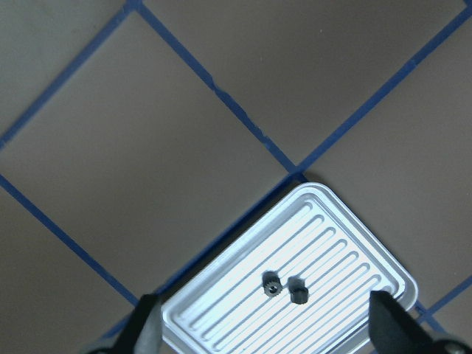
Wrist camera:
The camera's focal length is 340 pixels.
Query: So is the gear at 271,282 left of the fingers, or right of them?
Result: right
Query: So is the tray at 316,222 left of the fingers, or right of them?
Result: right
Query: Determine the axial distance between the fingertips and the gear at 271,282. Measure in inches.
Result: approximately 8.6 inches
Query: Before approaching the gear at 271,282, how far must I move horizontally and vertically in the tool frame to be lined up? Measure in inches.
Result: right: 1.0 inches / down: 3.4 inches
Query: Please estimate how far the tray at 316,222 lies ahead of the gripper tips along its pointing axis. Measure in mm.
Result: approximately 218 millimetres
